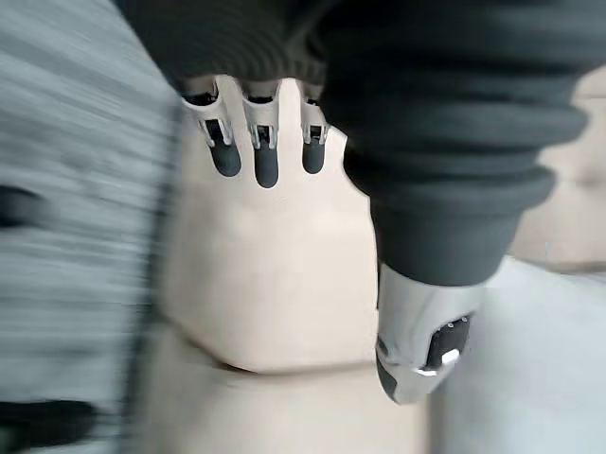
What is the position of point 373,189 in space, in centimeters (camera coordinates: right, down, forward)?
(1.4, -1.0, 6.2)

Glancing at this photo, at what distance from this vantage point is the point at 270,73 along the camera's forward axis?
0.072 meters

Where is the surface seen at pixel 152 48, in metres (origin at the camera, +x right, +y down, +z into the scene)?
(-0.038, -0.045, 0.069)

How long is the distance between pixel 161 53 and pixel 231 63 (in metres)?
0.017

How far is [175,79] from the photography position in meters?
0.086

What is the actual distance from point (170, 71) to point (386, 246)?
0.239 ft

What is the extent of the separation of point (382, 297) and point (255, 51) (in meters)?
0.069

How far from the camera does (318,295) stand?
11.53 inches

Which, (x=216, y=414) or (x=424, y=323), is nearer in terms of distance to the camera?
(x=424, y=323)

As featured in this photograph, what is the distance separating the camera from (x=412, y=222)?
0.061 m

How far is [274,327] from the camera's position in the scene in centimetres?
26.4

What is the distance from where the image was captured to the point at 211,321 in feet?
0.873

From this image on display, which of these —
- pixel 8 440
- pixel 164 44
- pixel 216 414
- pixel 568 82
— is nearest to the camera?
pixel 568 82

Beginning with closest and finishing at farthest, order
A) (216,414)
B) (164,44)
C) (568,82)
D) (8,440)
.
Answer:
1. (568,82)
2. (164,44)
3. (216,414)
4. (8,440)

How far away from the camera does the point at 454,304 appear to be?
68mm

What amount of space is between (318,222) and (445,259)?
9.12 inches

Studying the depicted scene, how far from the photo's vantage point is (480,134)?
0.049 meters

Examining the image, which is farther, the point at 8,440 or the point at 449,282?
the point at 8,440

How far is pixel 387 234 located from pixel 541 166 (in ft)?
0.108

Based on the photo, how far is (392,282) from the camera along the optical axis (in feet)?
0.239

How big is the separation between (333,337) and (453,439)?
220 mm

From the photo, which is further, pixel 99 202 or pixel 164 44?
pixel 99 202

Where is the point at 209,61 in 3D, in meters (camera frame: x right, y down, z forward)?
(-0.025, -0.043, 0.071)
